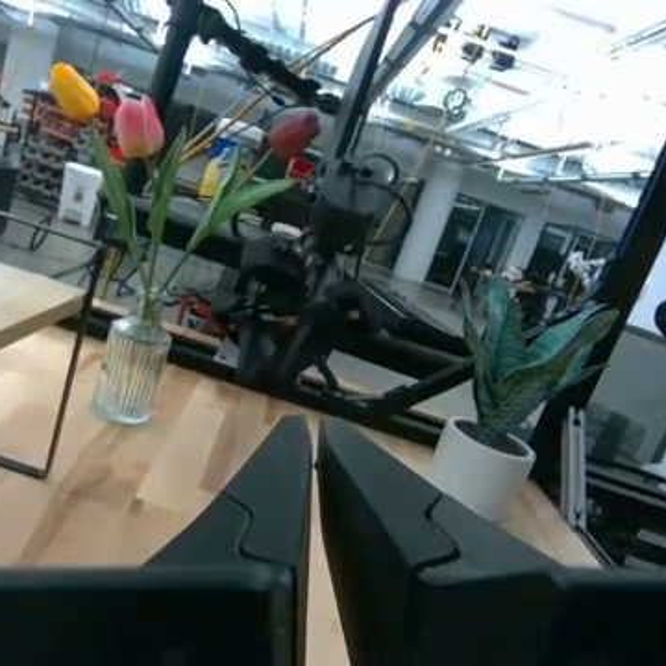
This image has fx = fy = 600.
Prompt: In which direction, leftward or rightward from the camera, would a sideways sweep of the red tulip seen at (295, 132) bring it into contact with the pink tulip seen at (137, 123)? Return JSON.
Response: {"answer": "leftward"}

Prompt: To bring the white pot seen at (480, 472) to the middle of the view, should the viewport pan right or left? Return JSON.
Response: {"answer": "right"}

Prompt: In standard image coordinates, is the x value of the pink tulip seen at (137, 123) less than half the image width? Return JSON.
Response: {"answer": "yes"}

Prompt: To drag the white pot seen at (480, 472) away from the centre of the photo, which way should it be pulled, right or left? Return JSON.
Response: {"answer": "right"}

